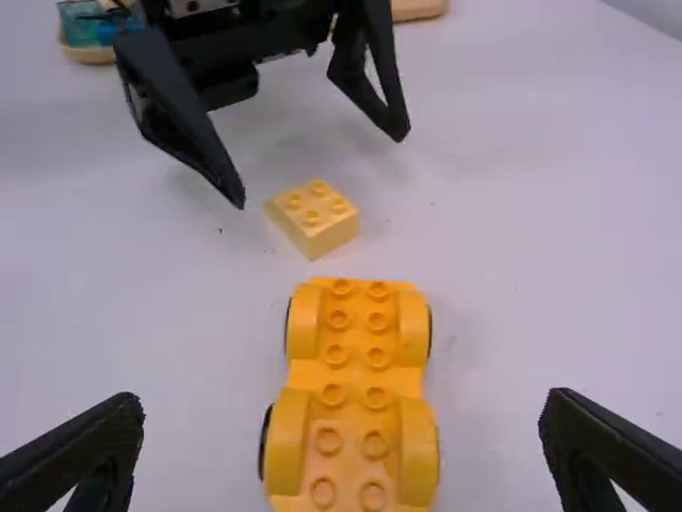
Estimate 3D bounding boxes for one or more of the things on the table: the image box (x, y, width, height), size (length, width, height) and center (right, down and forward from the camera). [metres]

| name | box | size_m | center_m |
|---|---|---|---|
| yellow toy brick | [265, 179, 94, 81] | [0.040, 0.033, 0.024] | [-0.016, -0.020, 0.226] |

